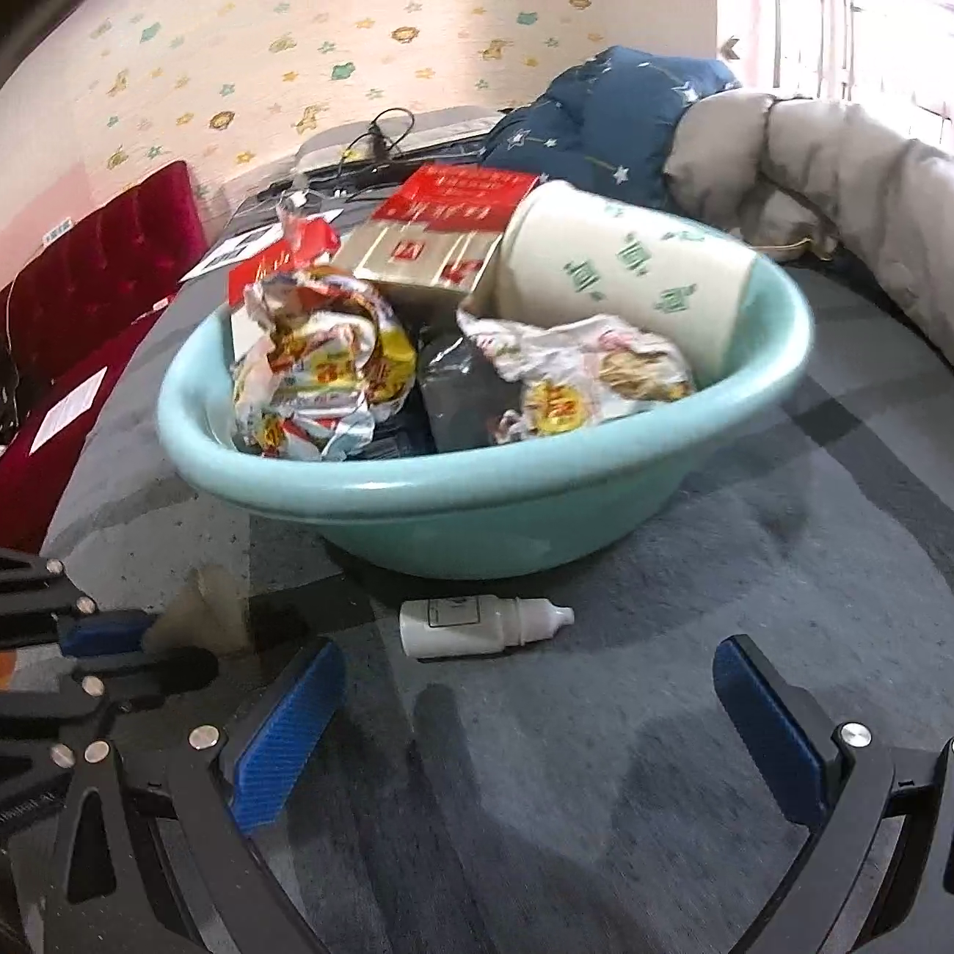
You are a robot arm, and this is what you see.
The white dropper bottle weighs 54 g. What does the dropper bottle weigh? 54 g
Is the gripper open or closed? It's open.
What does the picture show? A robot gripper with blue pads faces a small white dropper bottle on a grey surface, in front of a teal basin full of crumpled wrappers, a red and gold box and a paper cup.
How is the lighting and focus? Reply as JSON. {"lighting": "bright at upper right, dimmer in the foreground", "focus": "slightly soft"}
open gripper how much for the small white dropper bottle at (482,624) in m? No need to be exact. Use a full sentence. The real width of the small white dropper bottle at (482,624) is roughly 0.02 m.
